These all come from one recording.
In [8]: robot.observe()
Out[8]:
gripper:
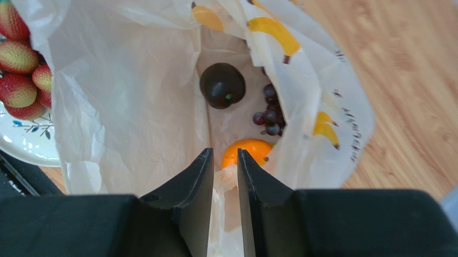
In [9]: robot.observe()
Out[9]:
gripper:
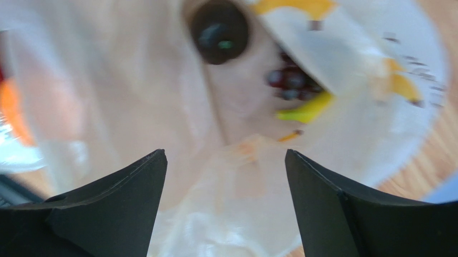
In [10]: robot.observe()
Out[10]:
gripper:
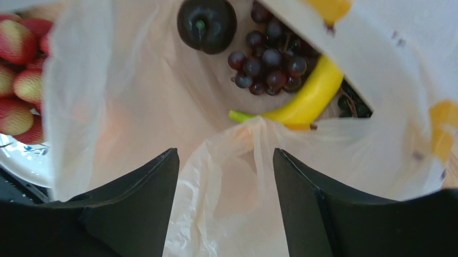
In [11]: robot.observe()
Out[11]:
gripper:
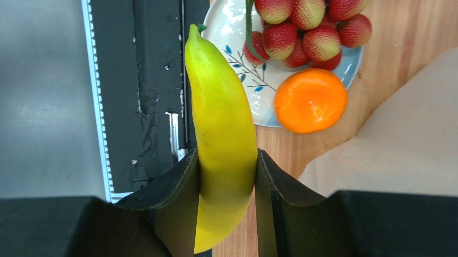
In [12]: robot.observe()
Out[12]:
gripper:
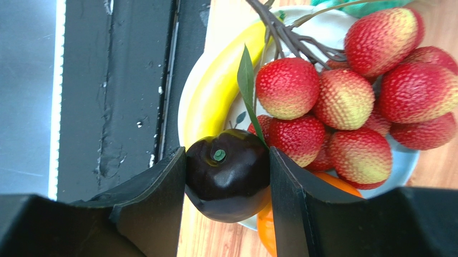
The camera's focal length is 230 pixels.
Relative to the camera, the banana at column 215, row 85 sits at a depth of 19.2 centimeters.
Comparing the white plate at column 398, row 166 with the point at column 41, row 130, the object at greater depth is the point at column 41, row 130.
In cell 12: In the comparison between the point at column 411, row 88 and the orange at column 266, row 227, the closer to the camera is the point at column 411, row 88.
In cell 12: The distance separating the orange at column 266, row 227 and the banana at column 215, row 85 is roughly 12.0 centimeters.
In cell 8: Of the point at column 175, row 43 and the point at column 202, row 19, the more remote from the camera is the point at column 175, row 43.
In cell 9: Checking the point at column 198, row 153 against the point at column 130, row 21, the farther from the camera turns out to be the point at column 198, row 153.
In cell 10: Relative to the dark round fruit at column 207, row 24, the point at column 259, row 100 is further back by 6.1 centimeters.
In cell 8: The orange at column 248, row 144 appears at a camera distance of 33.5 centimeters.
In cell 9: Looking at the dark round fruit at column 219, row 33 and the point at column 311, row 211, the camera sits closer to the point at column 311, row 211.
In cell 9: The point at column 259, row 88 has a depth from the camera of 29.0 centimeters.
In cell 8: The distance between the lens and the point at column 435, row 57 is 40.1 centimeters.
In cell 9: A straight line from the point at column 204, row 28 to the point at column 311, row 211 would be 18.6 centimeters long.
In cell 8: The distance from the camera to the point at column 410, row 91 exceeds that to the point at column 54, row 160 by 7.5 centimeters.
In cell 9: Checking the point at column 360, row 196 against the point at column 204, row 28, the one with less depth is the point at column 360, row 196.
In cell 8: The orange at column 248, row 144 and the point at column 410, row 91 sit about 30.9 centimeters from each other.
